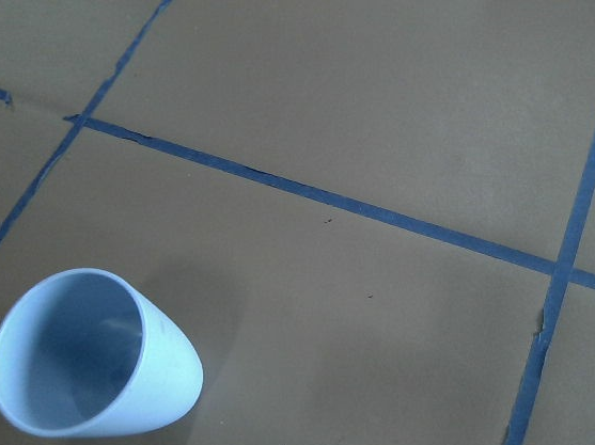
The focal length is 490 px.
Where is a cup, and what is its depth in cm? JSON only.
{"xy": [91, 363], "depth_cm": 29.8}
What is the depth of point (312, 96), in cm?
40.0
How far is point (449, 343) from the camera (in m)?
0.31
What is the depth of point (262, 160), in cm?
38.2
